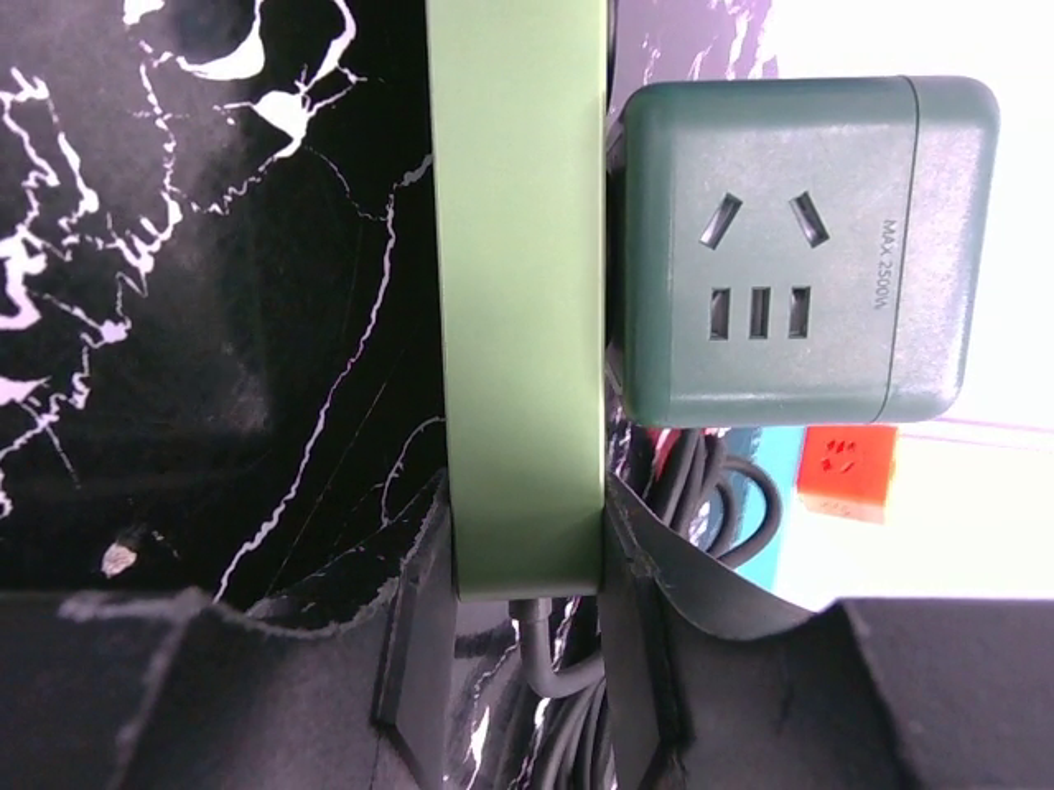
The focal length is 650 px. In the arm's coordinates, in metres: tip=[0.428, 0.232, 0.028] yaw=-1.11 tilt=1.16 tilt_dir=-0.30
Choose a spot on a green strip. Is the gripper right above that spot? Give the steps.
Green strip: pixel (517, 66)
Where the gripper would land: (459, 475)
Offset right in the image ≈ -0.029 m, after correcting for the viewing angle (in raw pixels, the point is right of the landing spot)
Offset up in the image ≈ 0.079 m
Image right, in the arm's axes = (cos(yaw), sin(yaw)) = (cos(-1.11), sin(-1.11)) = (0.445, -0.896)
Image up, in the arm's axes = (-sin(yaw), cos(yaw)) = (0.896, 0.445)
Move = offset right · image right + offset up · image up = -0.029 · (0.445, -0.896) + 0.079 · (0.896, 0.445) = (0.058, 0.061) m
New position = tip + move = (0.428, 0.232) + (0.058, 0.061) = (0.486, 0.293) m
Length of the move = √(0.058² + 0.061²) = 0.084 m
Lined up (within 0.02 m)? 0.084 ≥ 0.02, so no
